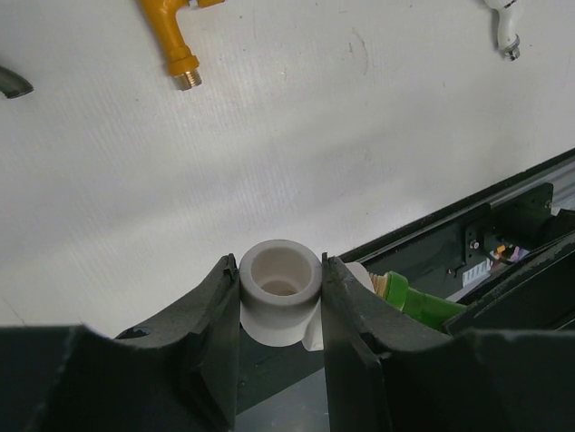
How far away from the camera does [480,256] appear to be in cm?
56.6

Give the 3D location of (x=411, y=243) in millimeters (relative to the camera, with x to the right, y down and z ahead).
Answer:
(174, 39, 497)

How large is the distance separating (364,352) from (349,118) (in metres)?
0.360

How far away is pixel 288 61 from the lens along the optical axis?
0.348m

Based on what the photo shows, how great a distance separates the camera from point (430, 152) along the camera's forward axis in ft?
1.513

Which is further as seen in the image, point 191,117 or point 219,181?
point 219,181

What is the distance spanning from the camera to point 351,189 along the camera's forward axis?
42.8 centimetres

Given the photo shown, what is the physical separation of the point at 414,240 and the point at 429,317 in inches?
14.28

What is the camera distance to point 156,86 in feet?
1.010

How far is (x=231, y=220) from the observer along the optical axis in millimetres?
378

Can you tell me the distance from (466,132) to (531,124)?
134mm

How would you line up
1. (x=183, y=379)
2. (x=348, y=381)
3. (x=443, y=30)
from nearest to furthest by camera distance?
(x=183, y=379), (x=348, y=381), (x=443, y=30)

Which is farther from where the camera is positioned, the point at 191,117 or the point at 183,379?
the point at 191,117

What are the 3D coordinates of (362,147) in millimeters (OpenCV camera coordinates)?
(87, -79, 415)

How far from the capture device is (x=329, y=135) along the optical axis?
39.3 cm

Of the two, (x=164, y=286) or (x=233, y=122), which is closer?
(x=233, y=122)

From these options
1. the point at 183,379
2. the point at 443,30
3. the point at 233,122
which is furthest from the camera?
the point at 443,30

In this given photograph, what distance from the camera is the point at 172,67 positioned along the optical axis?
0.290 m

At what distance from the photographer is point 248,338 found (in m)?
0.430

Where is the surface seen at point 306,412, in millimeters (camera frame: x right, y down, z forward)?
(28, 291, 519)

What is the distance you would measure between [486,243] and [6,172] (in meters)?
0.611

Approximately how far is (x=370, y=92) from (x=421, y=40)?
0.277 ft

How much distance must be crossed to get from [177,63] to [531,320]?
0.291 metres
